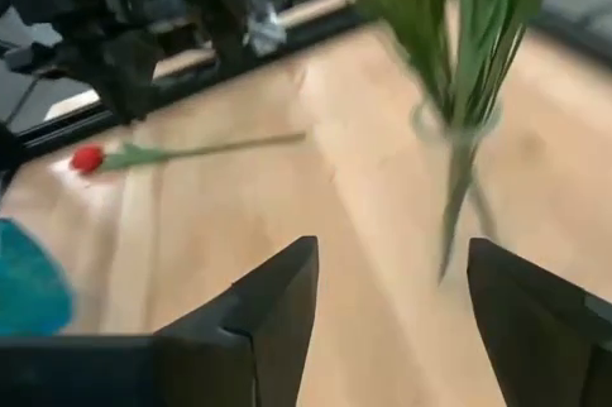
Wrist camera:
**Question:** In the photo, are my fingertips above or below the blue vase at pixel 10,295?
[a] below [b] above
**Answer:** [b] above

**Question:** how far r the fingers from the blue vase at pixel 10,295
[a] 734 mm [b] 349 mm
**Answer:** [b] 349 mm

